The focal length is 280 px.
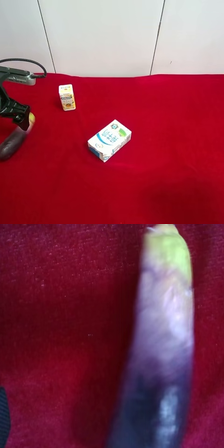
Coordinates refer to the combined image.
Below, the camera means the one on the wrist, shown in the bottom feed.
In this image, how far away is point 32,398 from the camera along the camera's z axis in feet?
0.647

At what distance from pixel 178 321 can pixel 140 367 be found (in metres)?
0.035

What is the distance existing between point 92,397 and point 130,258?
0.311 feet

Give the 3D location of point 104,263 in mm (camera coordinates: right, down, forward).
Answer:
(-4, -43, 171)

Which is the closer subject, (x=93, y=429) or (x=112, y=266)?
(x=112, y=266)

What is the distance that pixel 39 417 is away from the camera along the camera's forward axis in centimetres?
20.1

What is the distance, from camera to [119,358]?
0.185 metres

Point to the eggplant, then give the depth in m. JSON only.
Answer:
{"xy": [165, 340], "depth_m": 0.167}

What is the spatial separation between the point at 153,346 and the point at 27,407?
3.88 inches

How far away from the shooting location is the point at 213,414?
0.639 feet

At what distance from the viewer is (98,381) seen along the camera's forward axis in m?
0.191

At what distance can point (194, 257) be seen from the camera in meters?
0.168

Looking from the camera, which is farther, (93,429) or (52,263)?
(93,429)

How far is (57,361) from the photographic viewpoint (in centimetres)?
18.9

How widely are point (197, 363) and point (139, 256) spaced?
78 millimetres

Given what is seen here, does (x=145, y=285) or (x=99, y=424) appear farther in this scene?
(x=99, y=424)

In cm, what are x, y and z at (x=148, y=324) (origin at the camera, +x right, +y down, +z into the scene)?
(2.1, -0.7, 16.6)

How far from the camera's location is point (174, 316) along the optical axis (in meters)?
0.164
